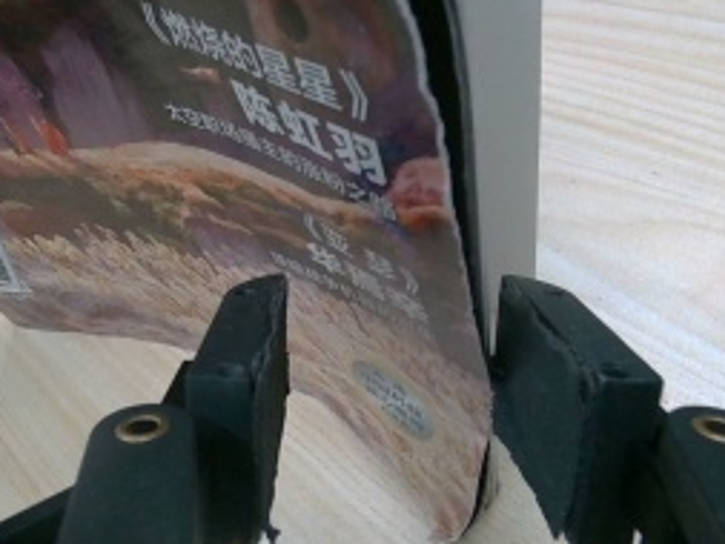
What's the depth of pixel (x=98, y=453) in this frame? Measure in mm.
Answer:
63
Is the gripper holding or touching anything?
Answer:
The right jaw looks to be up against the edge of a book or magazine, but the gripper isn't clearly gripping it.
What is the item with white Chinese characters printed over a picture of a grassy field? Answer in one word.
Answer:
Magazine
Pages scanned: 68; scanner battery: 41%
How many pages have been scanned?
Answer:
68 pages have been scanned.
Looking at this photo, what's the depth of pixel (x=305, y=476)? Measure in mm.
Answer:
168
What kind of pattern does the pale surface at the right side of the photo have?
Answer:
Wood grain
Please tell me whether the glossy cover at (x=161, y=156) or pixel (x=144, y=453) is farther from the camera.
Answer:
glossy cover at (x=161, y=156)
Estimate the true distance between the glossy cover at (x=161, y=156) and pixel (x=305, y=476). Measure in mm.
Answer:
99
